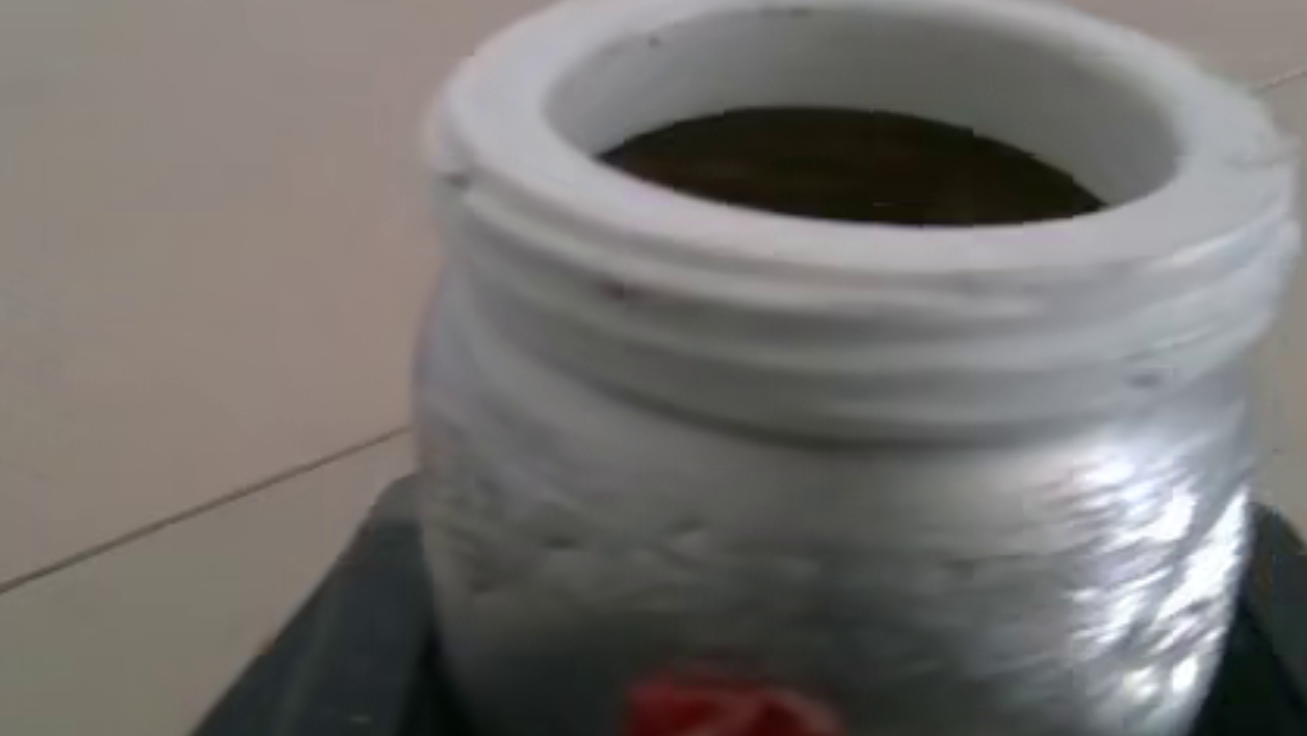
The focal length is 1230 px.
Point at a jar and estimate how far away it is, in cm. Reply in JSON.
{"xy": [899, 475], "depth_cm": 5.4}
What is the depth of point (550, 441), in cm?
5.7
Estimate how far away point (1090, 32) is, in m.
0.068
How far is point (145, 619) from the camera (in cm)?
18.8
